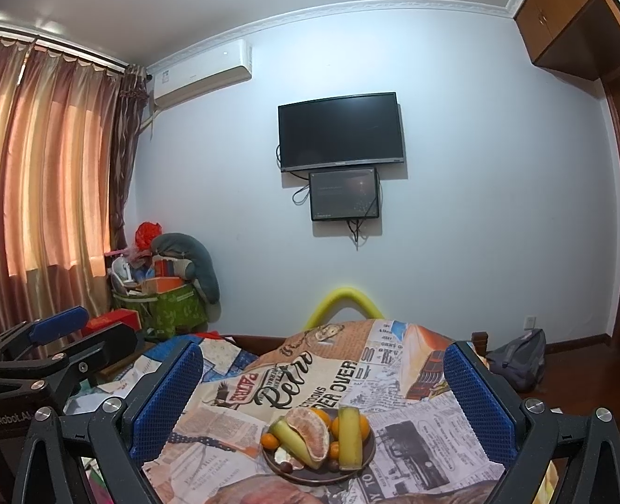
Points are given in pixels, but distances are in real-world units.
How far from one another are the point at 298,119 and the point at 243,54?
2.262 feet

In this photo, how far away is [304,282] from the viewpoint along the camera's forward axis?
180.0 centimetres

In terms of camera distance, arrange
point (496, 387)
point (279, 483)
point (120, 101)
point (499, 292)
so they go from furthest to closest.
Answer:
point (120, 101)
point (499, 292)
point (279, 483)
point (496, 387)

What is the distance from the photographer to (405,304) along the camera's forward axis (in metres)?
1.662

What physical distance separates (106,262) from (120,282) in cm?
22.6

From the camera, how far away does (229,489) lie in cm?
31.0

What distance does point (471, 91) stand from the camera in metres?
1.401

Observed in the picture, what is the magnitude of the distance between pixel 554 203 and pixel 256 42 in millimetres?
2342

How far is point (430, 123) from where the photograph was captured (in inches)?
59.19

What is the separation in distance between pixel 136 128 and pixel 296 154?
1471 millimetres

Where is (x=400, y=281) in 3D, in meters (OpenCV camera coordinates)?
(0.540, 0.171, 1.655)

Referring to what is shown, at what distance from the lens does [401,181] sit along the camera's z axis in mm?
1589

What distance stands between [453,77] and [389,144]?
0.681m

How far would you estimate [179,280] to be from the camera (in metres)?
1.769

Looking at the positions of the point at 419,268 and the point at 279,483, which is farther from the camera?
the point at 419,268

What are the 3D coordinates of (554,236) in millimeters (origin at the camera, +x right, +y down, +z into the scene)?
(1568, -120, 1361)

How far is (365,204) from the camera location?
1.576 metres

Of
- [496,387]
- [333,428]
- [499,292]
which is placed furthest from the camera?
[499,292]

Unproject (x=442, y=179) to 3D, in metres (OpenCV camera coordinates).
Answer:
(0.768, -0.434, 1.527)

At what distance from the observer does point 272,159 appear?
177.1 centimetres

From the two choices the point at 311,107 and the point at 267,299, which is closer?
the point at 311,107

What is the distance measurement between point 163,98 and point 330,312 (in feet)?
6.776

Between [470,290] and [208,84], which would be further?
[208,84]
